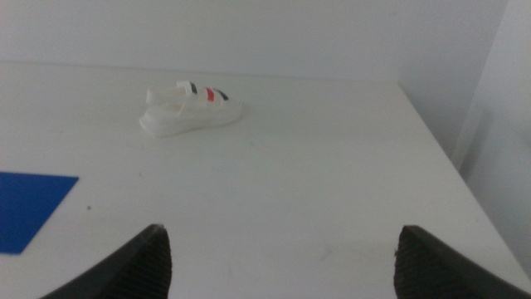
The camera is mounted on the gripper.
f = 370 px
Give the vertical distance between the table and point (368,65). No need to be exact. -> Point (368,65) is 3 centimeters above the table.
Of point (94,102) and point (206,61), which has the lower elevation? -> Of point (94,102) and point (206,61), point (94,102) is lower.
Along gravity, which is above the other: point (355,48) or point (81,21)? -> The one that's higher is point (81,21).
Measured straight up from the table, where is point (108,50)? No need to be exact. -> Measured up from the table, point (108,50) is at 3 centimeters.
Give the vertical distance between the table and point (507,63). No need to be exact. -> Measured up from the table, point (507,63) is at 6 centimeters.
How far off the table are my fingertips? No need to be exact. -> The tool tip's height over the table is 14 centimeters.
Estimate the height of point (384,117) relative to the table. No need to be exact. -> Relative to the table, the height of point (384,117) is 0 centimeters.
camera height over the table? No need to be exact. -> The camera is 23 centimeters above the table.
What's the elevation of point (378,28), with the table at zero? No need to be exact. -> Relative to the table, the height of point (378,28) is 9 centimeters.
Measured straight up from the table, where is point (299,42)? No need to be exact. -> Point (299,42) is 6 centimeters above the table.
